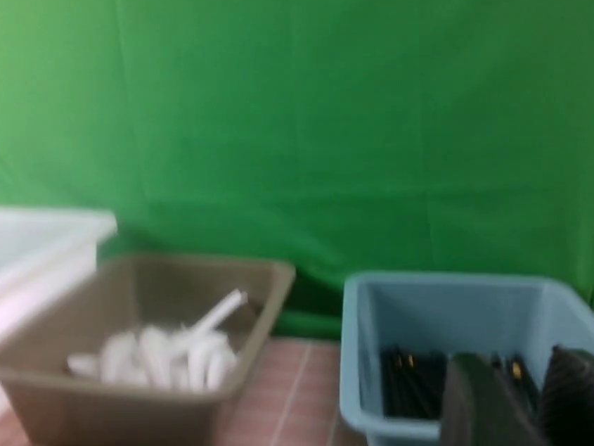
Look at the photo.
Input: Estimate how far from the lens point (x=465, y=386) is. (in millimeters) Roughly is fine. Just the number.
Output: 96
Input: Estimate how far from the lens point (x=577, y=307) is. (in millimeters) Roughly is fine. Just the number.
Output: 628
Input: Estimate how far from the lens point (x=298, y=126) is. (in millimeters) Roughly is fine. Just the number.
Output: 697
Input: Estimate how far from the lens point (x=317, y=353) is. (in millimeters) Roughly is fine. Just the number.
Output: 725
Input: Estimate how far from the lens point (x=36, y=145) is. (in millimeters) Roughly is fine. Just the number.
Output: 770
